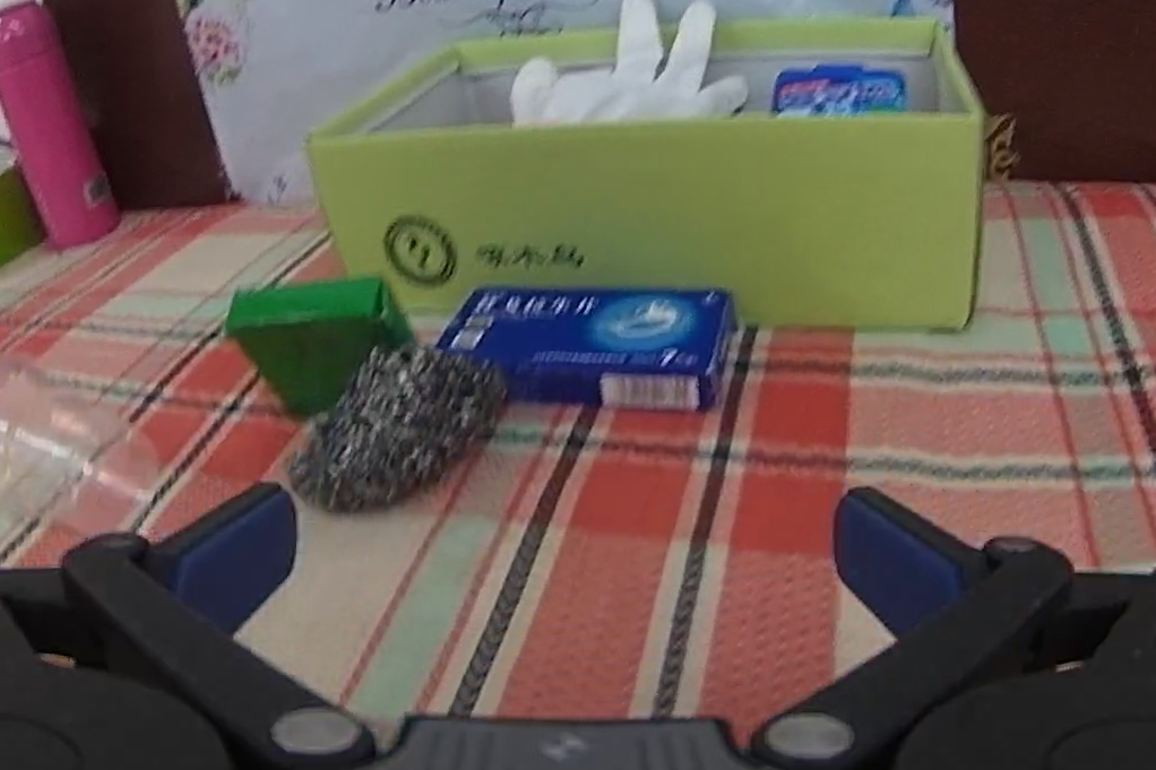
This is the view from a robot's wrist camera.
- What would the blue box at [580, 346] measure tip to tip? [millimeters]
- Approximately 108 millimeters.
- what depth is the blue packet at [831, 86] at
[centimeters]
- It's 30.9 centimeters away.
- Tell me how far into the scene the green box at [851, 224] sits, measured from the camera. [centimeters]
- The green box at [851, 224] sits about 29.4 centimeters away.
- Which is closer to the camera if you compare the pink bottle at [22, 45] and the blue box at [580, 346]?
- The blue box is in front.
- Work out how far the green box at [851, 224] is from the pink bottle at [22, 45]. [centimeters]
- They're about 56.4 centimeters apart.
